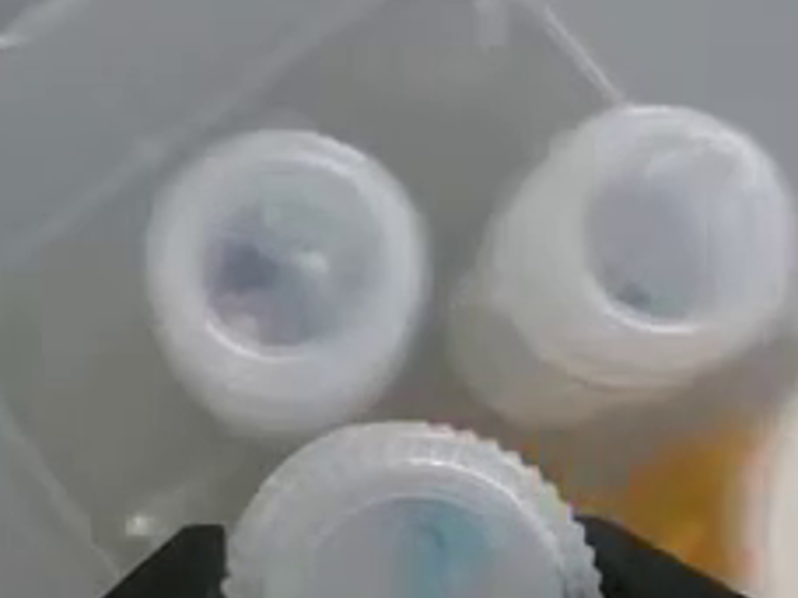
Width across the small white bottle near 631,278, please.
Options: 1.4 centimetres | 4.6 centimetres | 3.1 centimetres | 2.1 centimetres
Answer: 3.1 centimetres
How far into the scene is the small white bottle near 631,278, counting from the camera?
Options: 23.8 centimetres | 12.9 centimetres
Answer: 12.9 centimetres
